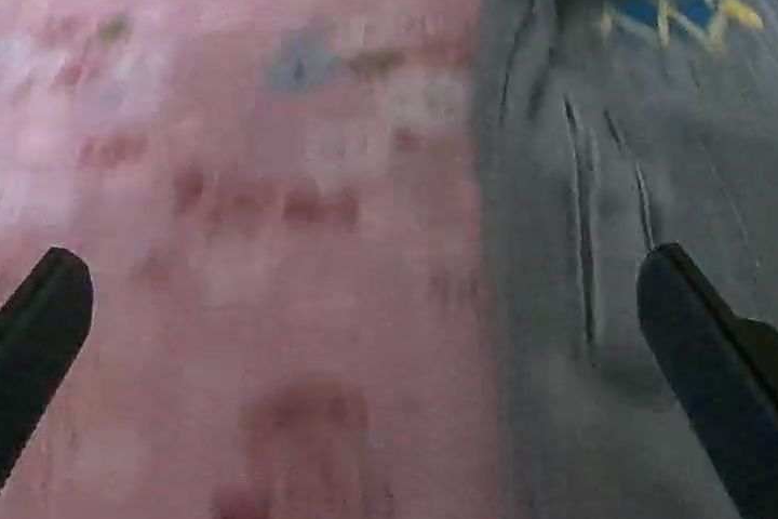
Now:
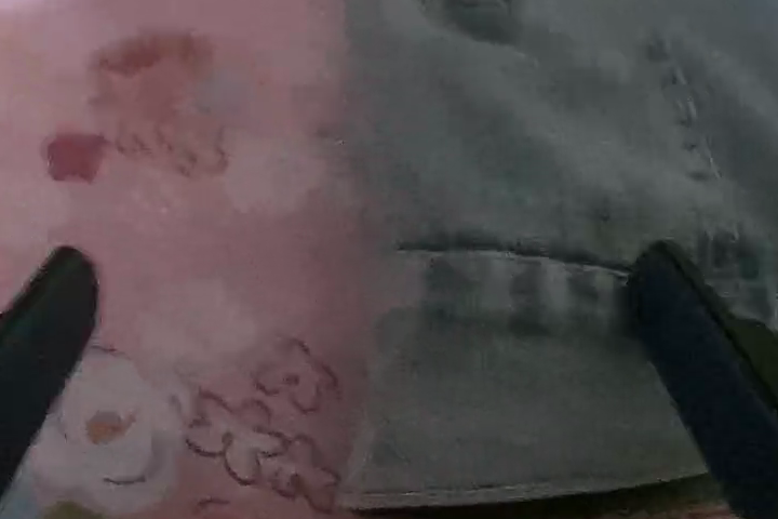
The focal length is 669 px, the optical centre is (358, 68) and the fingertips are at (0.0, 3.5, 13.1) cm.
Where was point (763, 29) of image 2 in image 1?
out of view
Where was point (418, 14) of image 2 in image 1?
[569, 370]
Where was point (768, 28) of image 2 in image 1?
out of view
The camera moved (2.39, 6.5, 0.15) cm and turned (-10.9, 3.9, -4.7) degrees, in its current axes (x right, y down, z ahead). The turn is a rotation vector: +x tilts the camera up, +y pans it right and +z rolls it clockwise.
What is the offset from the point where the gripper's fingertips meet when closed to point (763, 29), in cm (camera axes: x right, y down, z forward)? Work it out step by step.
Match in image 1: out of view, so can't triangulate
Depth by eye ≈ 17.2 cm
Right of the camera ≈ 12.0 cm
Down from the camera ≈ -1.2 cm
Offset = (right, down, depth) - fingertips = (12.0, -1.2, 17.2) - (0.0, 3.5, 13.1) = (12.0, -4.7, 4.1) cm
Would the fingertips close on that exact spot? no
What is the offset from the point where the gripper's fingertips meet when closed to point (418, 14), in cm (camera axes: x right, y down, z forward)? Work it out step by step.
Match in image 1: (569, 370)
Lens distortion: too large to triangulate
Depth by eye ≈ 16.0 cm
Right of the camera = (x - centre x) × depth / focal length = (418 - 358) × 16.0 / 669 = 1.4 cm
Down from the camera = (y - centre y) × depth / focal length = (14 - 68) × 16.0 / 669 = -1.3 cm
Offset = (right, down, depth) - fingertips = (1.4, -1.3, 16.0) - (0.0, 3.5, 13.1) = (1.4, -4.8, 2.9) cm
Would the fingertips close on that exact spot? no
